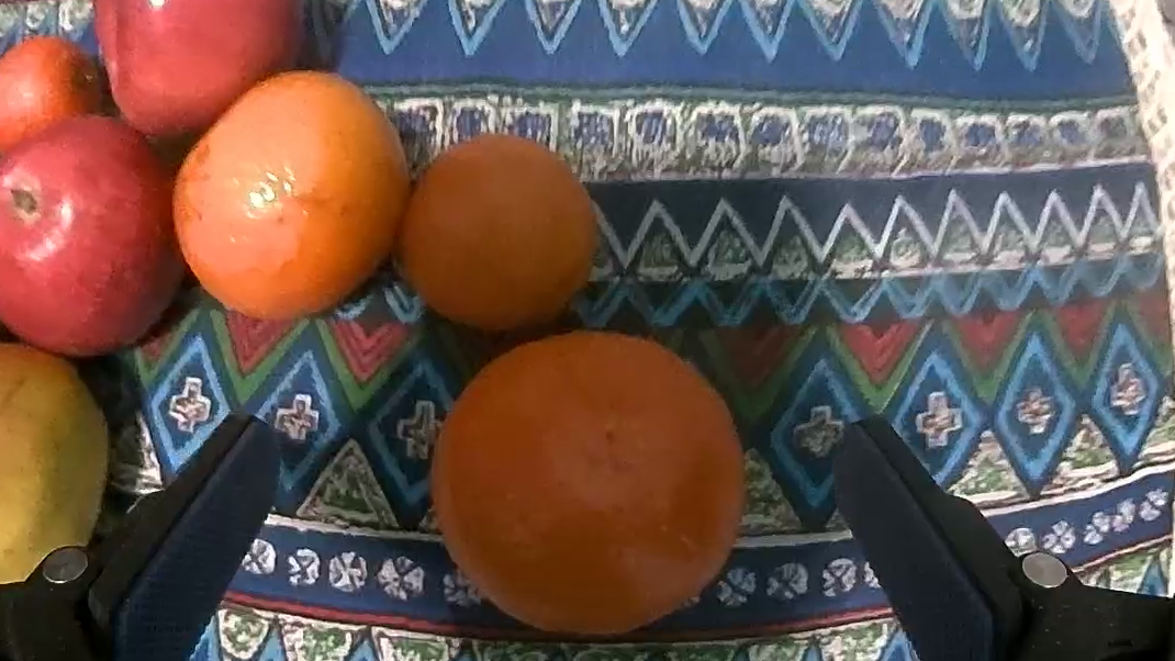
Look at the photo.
range to the large orange at (498,236) (mm): 151
the large orange at (498,236) real width (mm): 44
